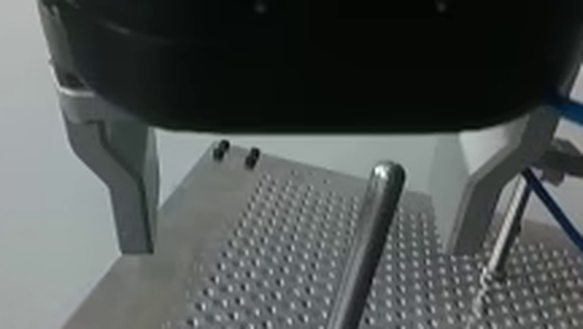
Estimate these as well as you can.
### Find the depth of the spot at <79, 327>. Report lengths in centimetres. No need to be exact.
around 42 cm

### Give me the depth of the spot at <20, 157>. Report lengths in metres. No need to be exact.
around 1.31 m

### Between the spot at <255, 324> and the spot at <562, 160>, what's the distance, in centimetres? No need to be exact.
around 23 cm

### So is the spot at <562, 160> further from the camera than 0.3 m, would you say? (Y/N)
Y

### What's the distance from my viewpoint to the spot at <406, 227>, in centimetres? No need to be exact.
around 68 cm

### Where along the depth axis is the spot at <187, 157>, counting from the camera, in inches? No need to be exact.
around 50 in

